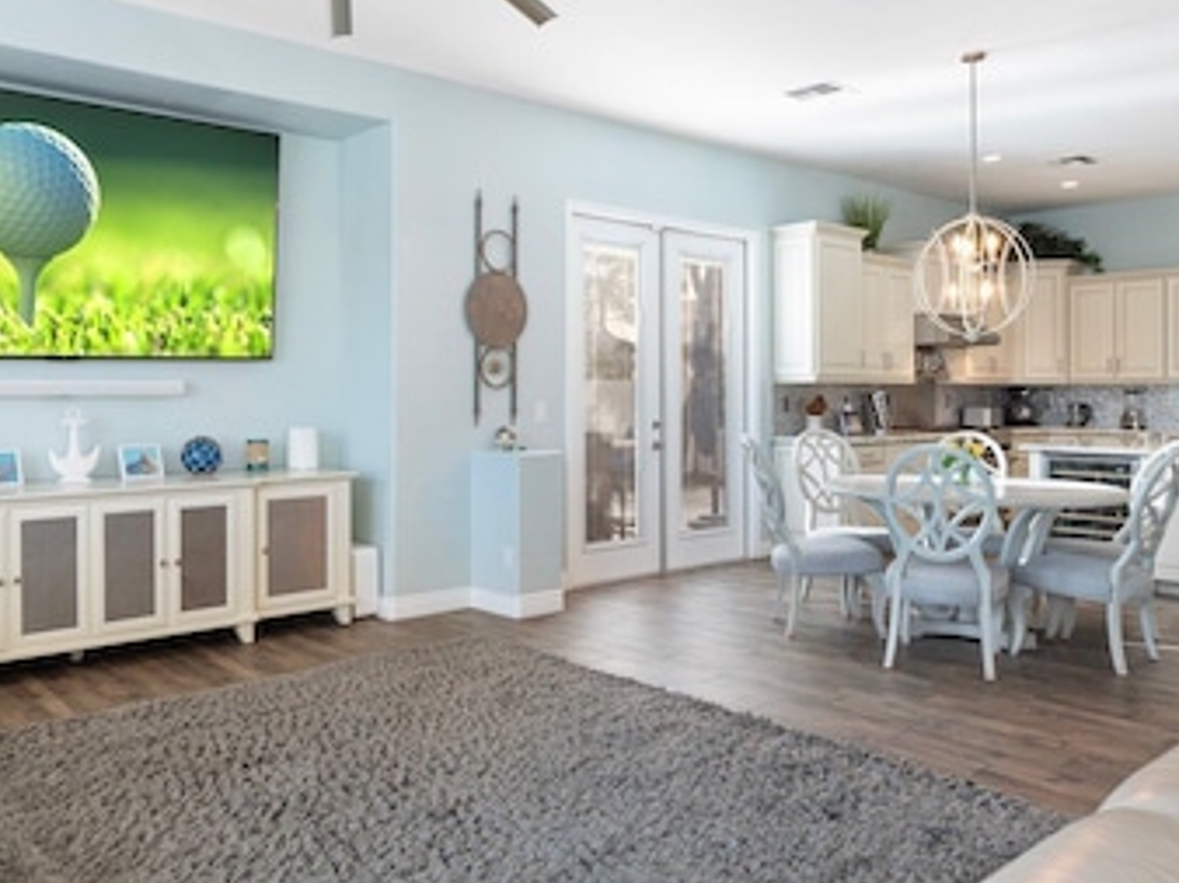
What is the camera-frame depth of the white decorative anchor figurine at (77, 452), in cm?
467.6
